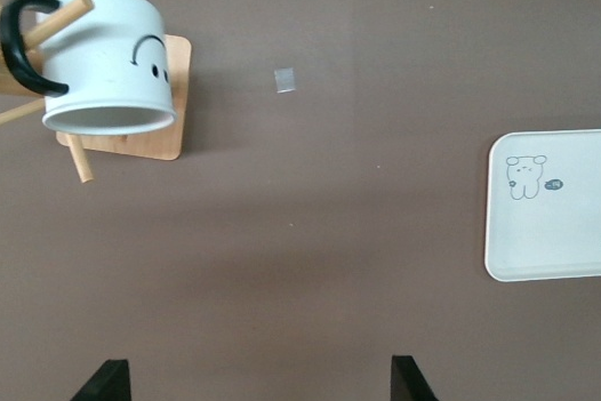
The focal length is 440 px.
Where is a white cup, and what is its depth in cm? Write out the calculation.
Pixel: (103, 83)
Edges: (12, 73), (164, 52)
Apparent size = √((164 − 12)² + (73 − 52)²) = 153 px
Real size ≈ 10.1 cm
Distance from the camera = focal length × real size ÷ apparent size = 440 × 10.1 ÷ 153 = 29.0 cm
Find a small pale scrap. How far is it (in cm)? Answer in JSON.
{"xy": [283, 75], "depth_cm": 58.7}
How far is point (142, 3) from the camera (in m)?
0.32
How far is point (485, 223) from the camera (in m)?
0.64
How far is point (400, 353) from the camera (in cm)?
66.9
